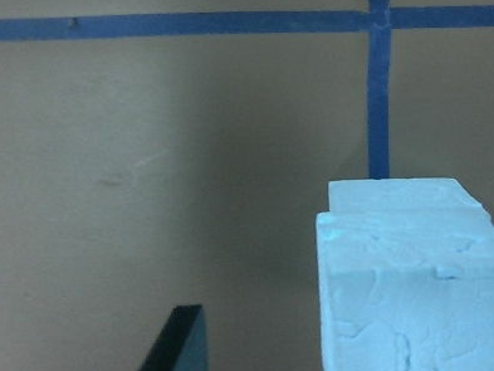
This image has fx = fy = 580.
**Question:** gripper-frame offset to the block at (426, 289)?
**Answer:** 1.5cm right, 0.0cm up, 1.6cm forward.

